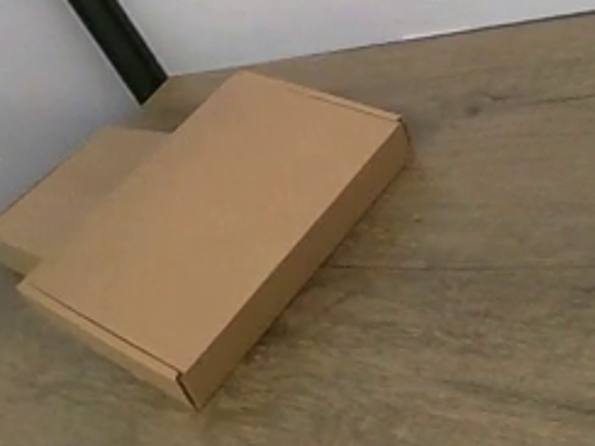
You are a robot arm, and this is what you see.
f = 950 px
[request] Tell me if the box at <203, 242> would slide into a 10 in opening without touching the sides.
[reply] Yes
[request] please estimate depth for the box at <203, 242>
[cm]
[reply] Roughly 53.8 cm
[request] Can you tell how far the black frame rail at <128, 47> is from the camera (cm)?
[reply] Roughly 91.4 cm
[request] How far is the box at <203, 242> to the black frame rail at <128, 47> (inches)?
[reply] Roughly 16.9 in
